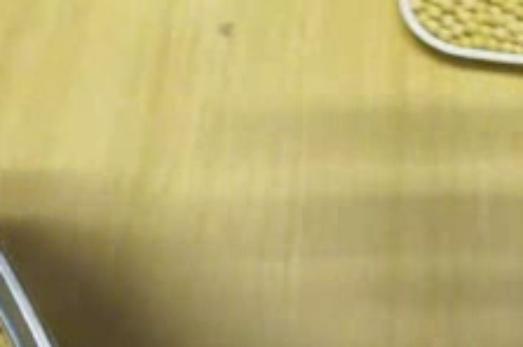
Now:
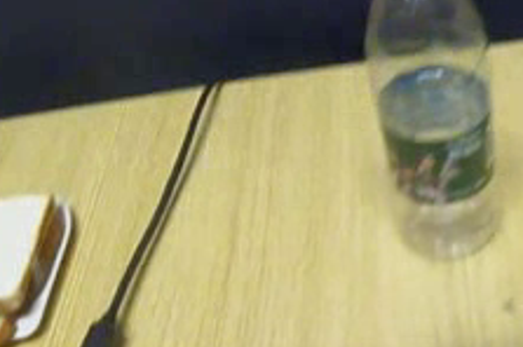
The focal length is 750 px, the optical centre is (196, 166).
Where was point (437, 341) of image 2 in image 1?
[139, 57]
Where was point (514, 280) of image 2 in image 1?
[241, 4]
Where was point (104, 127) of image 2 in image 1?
out of view
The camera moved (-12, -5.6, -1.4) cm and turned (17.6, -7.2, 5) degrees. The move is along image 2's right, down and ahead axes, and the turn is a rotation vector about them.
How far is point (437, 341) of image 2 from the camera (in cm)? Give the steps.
Same point in image 1: (139, 57)
Lens distortion: too large to triangulate
Depth by eye ≈ 40.8 cm
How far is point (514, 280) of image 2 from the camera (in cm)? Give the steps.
Same point in image 1: (241, 4)
Lens distortion: too large to triangulate
Depth by eye ≈ 42.0 cm
